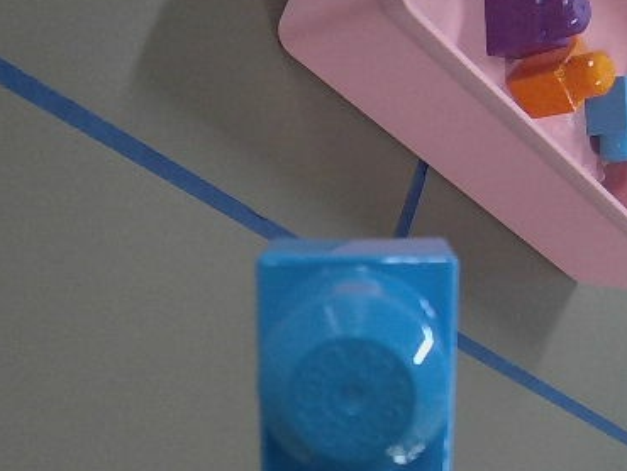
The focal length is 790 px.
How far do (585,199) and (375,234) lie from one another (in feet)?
0.375

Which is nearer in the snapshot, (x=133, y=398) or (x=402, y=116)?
(x=133, y=398)

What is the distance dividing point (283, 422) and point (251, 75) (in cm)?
31.1

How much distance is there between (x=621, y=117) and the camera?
1.810ft

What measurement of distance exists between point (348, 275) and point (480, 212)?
0.399m

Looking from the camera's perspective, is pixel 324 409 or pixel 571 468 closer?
pixel 324 409

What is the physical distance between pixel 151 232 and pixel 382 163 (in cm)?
15.1

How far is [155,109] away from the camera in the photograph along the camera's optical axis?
0.368 m

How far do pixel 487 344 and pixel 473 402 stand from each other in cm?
3.8

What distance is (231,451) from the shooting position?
1.277ft

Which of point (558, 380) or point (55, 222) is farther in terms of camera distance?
point (558, 380)

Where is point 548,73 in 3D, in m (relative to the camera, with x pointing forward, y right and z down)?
(0.494, 0.144, -0.099)

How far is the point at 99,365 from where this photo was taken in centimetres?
34.8

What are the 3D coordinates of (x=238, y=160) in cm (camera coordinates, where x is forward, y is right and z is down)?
(39.6, -3.8, -3.7)

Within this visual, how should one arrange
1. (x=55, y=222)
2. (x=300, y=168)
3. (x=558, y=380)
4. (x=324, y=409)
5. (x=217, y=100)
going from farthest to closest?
(x=558, y=380), (x=300, y=168), (x=217, y=100), (x=55, y=222), (x=324, y=409)

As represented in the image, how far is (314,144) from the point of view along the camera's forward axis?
425 mm

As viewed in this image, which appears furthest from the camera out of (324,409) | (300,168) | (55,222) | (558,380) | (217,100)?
(558,380)

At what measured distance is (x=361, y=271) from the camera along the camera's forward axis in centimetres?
12.1

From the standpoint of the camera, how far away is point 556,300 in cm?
55.6

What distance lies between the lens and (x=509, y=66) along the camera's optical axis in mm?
520

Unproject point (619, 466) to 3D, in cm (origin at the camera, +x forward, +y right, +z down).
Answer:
(60.4, 23.6, 17.9)

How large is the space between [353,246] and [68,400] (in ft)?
0.830

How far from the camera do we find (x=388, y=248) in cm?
12.5
